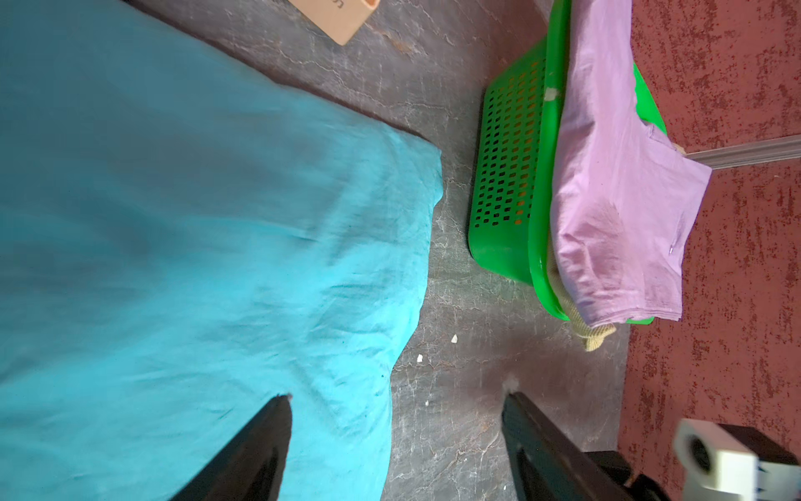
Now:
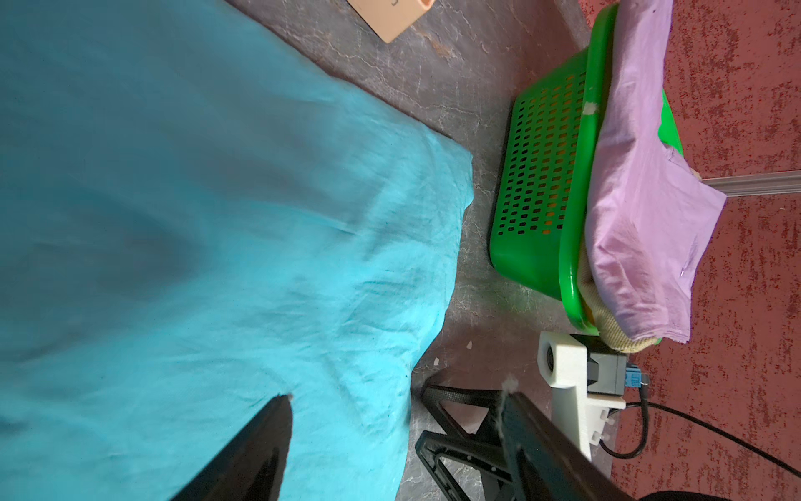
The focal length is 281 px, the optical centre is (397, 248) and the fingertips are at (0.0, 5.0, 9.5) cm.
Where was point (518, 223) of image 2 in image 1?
[492, 215]
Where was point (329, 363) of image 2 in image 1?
[299, 370]
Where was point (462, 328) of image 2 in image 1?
[445, 323]
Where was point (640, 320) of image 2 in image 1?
[598, 307]
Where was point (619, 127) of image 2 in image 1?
[578, 111]
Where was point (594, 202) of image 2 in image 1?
[557, 189]
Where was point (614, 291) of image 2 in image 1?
[575, 279]
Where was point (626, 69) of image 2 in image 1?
[582, 52]
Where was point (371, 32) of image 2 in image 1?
[324, 36]
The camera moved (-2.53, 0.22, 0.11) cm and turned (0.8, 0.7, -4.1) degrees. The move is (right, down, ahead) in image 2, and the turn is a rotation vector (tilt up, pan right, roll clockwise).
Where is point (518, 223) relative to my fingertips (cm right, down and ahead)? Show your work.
Match in image 1: (492, 215)
Lens distortion: small
Corrected for the turn = (492, 215) rotated by (-0.8, -0.7, 4.1) degrees = (490, 226)
Shift in x = 490 - 518 = -28 px
Pixels from centre = 490 - 397 = 93 px
Depth = (focal length * move right - pixels from centre * move ahead) / shift = (281 * (-2.53) - 93 * 0.11) / (-28) = (-710.93 - 10.23) / (-28) = -721.16 / (-28) = 25.8 cm
Right of the camera: about 11.1 cm
Down from the camera: about -2.1 cm
From the fingertips = (right, down, depth) - fingertips = (11.1, -2.1, 25.8) - (0.0, 5.0, 9.5) = (11.1, -7.1, 16.3) cm
If I closed now, would that point be between the fingertips? no
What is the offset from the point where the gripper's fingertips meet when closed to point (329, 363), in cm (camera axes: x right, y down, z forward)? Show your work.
Match in image 1: (299, 370)
Lens distortion: small
Corrected for the turn = (299, 370) rotated by (-0.8, -0.7, 4.1) degrees = (286, 368)
Shift in x = 286 - 329 = -43 px
Pixels from centre = 286 - 397 = -111 px
Depth = (focal length * move right - pixels from centre * move ahead) / shift = (281 * (-2.53) - (-111) * 0.11) / (-43) = (-710.93 - (-12.21)) / (-43) = -698.72 / (-43) = 16.2 cm
Right of the camera: about -4.0 cm
Down from the camera: about 6.3 cm
From the fingertips = (right, down, depth) - fingertips = (-4.0, 6.3, 16.2) - (0.0, 5.0, 9.5) = (-4.0, 1.3, 6.7) cm
If I closed now, would that point be between the fingertips? no
